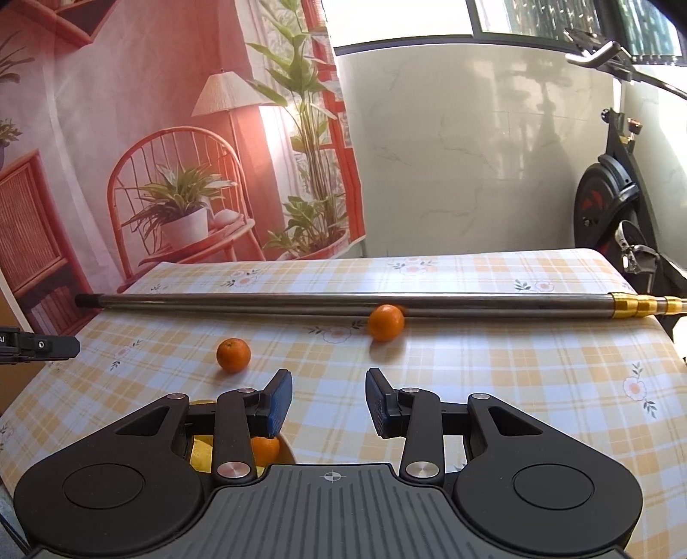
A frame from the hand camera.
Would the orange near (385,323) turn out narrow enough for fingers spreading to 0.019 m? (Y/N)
N.
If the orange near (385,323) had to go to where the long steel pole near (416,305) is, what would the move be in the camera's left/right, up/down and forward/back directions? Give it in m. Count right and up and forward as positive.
(0.037, 0.017, 0.018)
